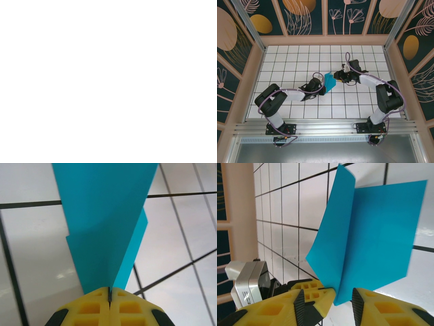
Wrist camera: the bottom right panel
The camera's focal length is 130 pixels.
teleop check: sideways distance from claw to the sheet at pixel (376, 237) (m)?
0.060 m to the right
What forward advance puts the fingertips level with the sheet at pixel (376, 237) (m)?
0.084 m
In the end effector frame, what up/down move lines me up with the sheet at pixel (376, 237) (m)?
0.008 m up
